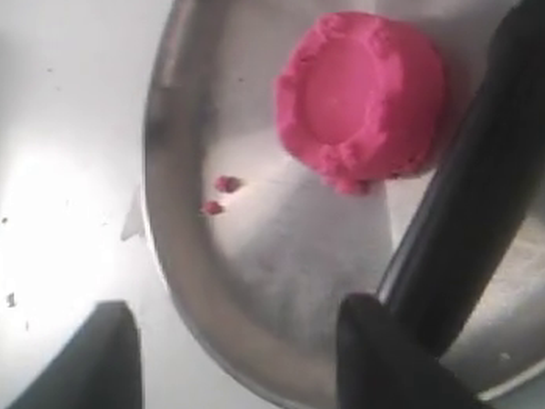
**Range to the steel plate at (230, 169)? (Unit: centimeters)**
approx. 36 centimeters

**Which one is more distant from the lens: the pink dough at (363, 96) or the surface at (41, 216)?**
the surface at (41, 216)

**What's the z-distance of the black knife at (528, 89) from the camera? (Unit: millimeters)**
approx. 254 millimeters

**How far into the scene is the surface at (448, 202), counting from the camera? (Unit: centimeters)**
approx. 26 centimeters

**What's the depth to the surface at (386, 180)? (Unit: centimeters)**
approx. 30 centimeters

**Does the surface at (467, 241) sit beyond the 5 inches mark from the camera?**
yes

